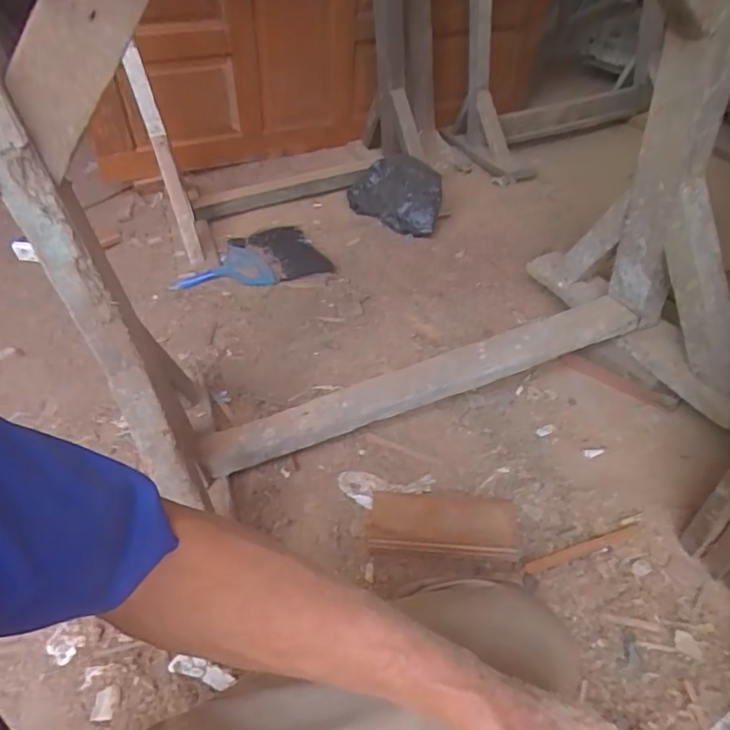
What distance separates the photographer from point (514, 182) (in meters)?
1.847

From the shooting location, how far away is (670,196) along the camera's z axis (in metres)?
0.868

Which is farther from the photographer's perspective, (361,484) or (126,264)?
(126,264)

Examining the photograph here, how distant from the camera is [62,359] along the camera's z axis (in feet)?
4.191

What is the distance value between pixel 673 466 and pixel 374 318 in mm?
648

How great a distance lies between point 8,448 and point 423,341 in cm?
93.1

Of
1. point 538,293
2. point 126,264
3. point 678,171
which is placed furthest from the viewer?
point 126,264

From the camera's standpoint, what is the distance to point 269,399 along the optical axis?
101.1 cm

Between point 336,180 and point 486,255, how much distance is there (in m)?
0.521

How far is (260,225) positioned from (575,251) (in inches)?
37.17

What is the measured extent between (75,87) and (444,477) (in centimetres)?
70.1

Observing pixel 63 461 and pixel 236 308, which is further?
pixel 236 308

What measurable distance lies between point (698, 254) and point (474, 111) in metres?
1.632

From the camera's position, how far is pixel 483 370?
91.1 cm

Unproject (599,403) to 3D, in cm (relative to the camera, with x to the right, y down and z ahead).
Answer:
(44.5, 7.3, 101.5)

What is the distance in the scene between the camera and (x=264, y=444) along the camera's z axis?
828 millimetres

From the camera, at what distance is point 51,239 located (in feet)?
1.739

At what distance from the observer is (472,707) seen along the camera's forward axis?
1.076 ft

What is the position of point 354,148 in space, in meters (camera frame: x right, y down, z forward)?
(-0.041, -0.870, 2.150)

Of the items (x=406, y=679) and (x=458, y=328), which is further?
(x=458, y=328)

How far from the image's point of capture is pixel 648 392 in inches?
39.47

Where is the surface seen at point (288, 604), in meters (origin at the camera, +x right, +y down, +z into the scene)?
(-0.047, 0.146, 0.326)

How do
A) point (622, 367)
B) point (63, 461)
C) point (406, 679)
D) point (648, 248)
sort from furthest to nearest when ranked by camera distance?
1. point (622, 367)
2. point (648, 248)
3. point (406, 679)
4. point (63, 461)
